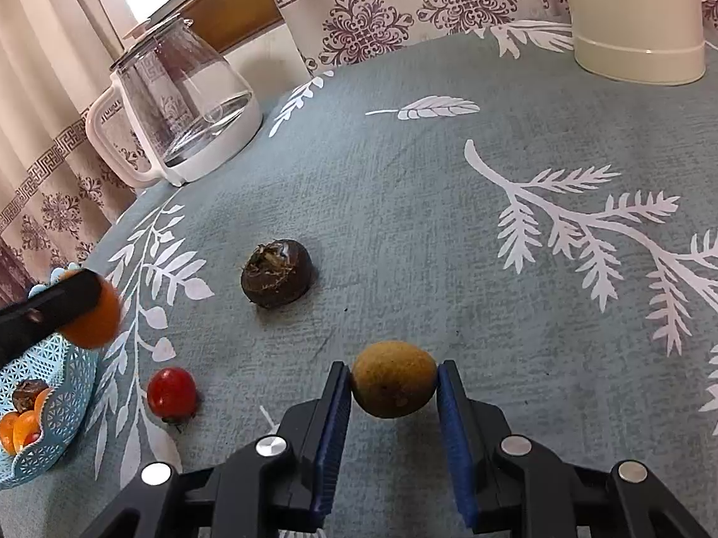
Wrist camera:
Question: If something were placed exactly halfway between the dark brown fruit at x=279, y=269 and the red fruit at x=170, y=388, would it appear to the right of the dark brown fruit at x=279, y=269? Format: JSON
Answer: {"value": "no"}

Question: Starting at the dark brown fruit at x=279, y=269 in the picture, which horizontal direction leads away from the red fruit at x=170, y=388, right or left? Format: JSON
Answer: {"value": "right"}

